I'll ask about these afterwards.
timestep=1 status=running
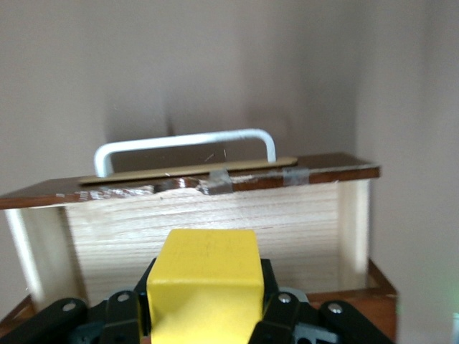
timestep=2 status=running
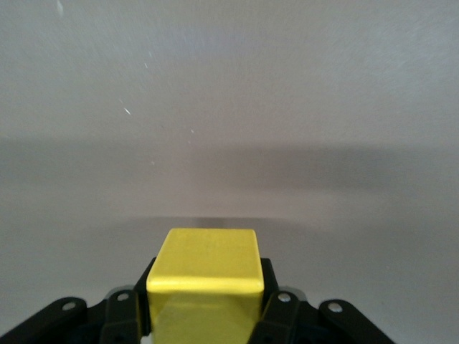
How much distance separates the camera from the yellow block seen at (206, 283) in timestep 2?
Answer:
11.9 centimetres
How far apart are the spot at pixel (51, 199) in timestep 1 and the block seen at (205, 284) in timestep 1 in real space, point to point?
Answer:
18.2 centimetres
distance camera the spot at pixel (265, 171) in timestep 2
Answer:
19.0 centimetres
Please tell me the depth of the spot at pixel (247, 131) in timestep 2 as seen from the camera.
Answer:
18.2 centimetres
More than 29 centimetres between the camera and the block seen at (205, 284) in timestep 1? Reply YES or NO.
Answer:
NO
